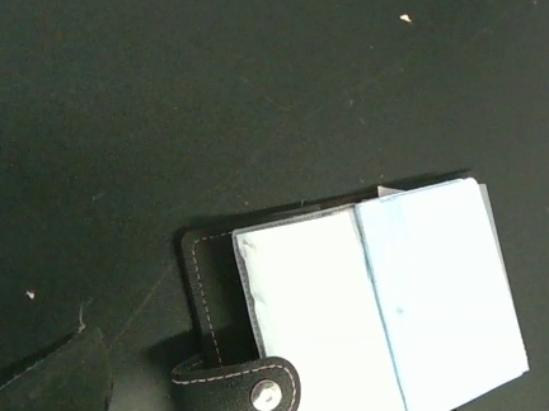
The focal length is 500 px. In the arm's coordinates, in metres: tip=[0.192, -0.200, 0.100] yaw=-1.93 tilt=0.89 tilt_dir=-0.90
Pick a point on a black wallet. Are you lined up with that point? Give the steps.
Black wallet: at (214, 300)
Where the gripper would land if lowered straight down: (199, 348)
Gap right in the picture ≈ 0.004 m
Gap up in the picture ≈ 0.017 m
Picture right, in the arm's axes = (cos(yaw), sin(yaw)) = (cos(-1.93), sin(-1.93)) = (-0.352, -0.936)
Picture up, in the arm's axes = (-sin(yaw), cos(yaw)) = (0.936, -0.352)
Move = gap right × picture right + gap up × picture up = 0.004 × (-0.352, -0.936) + 0.017 × (0.936, -0.352) = (0.015, -0.010) m
New position = tip + move = (0.192, -0.200) + (0.015, -0.010) = (0.207, -0.210) m
Length of the move = √(0.015² + (-0.010)²) = 0.018 m
Lined up (within 0.02 m)? 0.018 < 0.02, so yes
